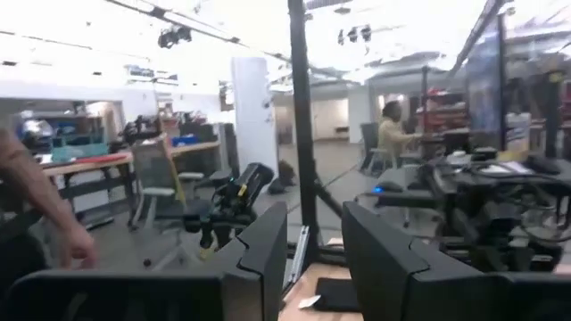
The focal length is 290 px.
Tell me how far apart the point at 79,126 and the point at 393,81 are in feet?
13.792

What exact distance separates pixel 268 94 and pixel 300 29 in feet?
11.922

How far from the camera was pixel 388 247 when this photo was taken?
0.227 feet

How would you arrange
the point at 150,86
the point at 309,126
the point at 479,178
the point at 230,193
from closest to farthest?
the point at 479,178 → the point at 309,126 → the point at 230,193 → the point at 150,86

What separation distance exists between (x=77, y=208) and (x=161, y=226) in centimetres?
146.6

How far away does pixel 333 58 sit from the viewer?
4.288 meters

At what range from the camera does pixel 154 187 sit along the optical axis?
252.3cm

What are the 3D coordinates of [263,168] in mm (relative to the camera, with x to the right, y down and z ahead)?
(-84, 25, 1072)

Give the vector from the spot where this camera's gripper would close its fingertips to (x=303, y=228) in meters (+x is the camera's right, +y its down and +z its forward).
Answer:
(0.038, 0.167, 0.700)

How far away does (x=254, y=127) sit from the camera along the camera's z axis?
4363 millimetres

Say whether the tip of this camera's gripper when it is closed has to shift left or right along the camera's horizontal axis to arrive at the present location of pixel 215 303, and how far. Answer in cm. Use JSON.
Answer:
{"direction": "left", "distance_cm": 2.0}

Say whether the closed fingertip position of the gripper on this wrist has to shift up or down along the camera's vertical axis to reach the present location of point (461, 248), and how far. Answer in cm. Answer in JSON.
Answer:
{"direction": "down", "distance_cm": 13.3}

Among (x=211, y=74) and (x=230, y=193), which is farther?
(x=211, y=74)

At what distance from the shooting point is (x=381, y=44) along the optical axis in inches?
158.93

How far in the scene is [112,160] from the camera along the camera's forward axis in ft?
9.581

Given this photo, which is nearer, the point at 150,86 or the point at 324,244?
the point at 324,244

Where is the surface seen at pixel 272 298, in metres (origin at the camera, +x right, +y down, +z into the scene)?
(-0.004, 0.034, 0.073)

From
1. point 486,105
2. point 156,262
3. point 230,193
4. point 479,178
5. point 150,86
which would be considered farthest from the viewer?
point 150,86

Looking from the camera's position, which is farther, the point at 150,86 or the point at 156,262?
the point at 150,86

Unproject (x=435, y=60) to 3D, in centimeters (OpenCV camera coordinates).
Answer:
(199.6, -136.5, 384.4)

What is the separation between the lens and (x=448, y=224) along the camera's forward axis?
63.2 centimetres

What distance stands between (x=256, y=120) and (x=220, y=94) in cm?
98.7

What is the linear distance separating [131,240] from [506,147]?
3.531 meters

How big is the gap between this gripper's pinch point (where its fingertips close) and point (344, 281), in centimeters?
66.5

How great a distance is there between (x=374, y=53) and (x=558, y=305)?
4520mm

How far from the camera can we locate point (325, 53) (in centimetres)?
429.6

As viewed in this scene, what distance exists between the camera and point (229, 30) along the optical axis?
3.920 meters
